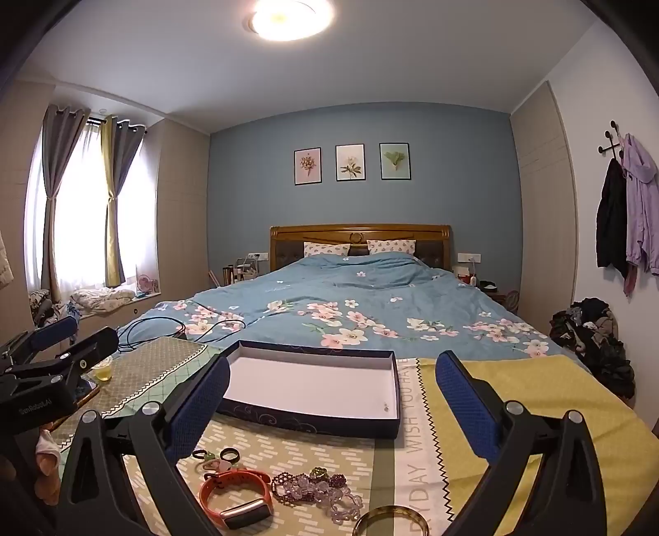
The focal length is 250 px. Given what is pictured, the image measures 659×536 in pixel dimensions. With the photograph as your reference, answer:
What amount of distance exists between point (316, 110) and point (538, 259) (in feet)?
9.13

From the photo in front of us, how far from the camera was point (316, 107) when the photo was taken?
233.3 centimetres

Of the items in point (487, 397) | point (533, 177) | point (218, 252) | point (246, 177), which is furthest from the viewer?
point (218, 252)

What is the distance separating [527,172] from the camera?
1787mm

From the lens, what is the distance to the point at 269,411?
27.3 cm

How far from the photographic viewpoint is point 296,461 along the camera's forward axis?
0.729 feet

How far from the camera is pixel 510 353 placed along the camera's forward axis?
574 mm

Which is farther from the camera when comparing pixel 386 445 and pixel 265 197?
pixel 265 197

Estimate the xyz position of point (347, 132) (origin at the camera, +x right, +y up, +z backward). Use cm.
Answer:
(17.9, 161.0, -231.8)

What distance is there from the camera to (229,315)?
108.4cm

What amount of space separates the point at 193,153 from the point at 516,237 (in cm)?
379.8

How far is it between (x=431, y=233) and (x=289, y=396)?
2250mm

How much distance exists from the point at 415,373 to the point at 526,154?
270.1 cm

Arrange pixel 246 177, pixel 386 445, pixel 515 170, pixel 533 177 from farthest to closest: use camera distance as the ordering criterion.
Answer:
pixel 246 177, pixel 515 170, pixel 533 177, pixel 386 445

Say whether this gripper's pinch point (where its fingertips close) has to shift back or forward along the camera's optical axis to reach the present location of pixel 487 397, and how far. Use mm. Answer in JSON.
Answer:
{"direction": "back", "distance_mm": 63}

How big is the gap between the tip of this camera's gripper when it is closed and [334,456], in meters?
0.18

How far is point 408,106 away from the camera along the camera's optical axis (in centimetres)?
211.5

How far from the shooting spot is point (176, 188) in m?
2.30

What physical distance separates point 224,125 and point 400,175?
2226mm

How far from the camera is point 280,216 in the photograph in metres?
2.64

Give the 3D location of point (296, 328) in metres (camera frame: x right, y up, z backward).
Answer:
(-0.102, -0.129, -0.746)

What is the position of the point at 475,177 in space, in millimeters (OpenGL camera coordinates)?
(1473, 1099, -2104)

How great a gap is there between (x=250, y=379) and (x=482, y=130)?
2974 mm

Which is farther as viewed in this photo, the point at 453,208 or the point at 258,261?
the point at 258,261

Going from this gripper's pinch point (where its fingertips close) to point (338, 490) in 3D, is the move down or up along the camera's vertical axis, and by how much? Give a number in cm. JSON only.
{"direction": "down", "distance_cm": 15.3}

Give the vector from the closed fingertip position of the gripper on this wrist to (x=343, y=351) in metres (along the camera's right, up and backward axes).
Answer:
(0.021, -0.082, -0.314)

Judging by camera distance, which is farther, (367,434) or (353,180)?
(353,180)
